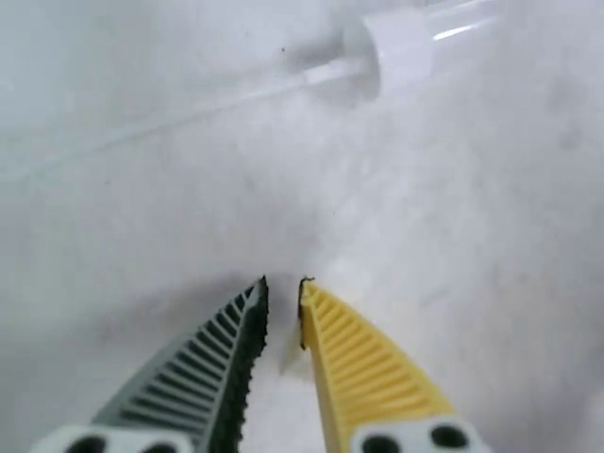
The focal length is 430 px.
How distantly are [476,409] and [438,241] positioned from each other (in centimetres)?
5.7

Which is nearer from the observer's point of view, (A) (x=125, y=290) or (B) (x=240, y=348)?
(B) (x=240, y=348)

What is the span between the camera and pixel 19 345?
13.4cm

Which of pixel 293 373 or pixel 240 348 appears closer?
pixel 240 348

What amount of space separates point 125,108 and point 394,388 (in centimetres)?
12.2

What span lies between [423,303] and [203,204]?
82mm

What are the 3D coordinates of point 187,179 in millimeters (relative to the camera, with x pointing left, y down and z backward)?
(39, -16, -145)

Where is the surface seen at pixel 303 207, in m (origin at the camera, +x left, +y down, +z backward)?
(0.000, -0.007, -0.147)

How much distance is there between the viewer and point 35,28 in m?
0.146

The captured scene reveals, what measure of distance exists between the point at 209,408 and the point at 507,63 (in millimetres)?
155

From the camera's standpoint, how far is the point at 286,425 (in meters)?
0.137

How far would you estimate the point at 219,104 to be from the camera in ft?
0.488

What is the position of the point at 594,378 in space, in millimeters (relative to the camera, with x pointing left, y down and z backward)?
(-100, 52, -146)

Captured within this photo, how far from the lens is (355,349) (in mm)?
99

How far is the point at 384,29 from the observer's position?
0.410ft

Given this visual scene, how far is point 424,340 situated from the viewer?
144 millimetres

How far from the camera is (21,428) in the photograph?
12.8 cm

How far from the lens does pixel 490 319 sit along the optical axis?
0.146 m

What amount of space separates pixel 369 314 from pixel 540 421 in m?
0.067

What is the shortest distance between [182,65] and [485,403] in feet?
0.507
